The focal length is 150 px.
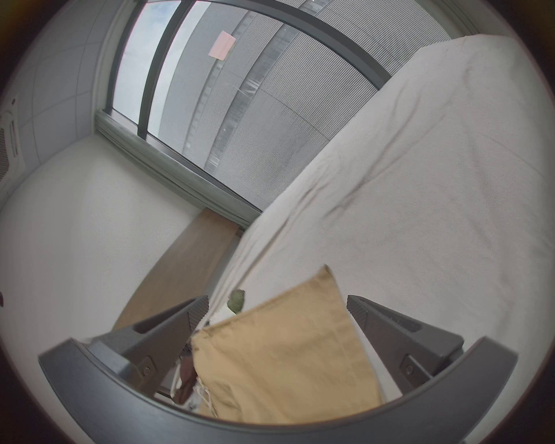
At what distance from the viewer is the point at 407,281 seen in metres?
0.12

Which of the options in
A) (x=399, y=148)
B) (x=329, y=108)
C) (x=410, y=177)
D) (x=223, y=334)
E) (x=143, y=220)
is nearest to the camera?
(x=410, y=177)

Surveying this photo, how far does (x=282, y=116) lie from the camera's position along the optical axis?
90.2 centimetres

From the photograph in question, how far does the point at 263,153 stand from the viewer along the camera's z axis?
109.5 centimetres

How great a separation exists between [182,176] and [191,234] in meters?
0.52

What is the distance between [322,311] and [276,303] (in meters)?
0.12

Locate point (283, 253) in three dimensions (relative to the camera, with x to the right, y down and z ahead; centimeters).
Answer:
(1.9, 9.0, 42.7)

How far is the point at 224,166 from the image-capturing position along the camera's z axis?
1.24m

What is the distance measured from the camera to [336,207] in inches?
12.77

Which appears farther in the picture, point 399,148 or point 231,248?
point 231,248

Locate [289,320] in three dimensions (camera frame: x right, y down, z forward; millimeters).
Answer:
(21, 167, 230)

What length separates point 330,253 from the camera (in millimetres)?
256

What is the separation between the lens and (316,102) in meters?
0.79

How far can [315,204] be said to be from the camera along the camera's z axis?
0.44 m

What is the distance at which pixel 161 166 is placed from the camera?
1.12 metres

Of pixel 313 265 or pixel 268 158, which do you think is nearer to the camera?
pixel 313 265

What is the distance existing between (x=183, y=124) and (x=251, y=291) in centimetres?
146.6

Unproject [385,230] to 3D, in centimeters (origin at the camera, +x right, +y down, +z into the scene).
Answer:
(14.9, 1.1, 17.8)

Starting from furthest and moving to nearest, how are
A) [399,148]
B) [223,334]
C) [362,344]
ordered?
[223,334], [399,148], [362,344]

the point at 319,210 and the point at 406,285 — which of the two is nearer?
the point at 406,285

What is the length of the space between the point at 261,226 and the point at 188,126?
1.12 metres

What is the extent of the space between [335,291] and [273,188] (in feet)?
3.72
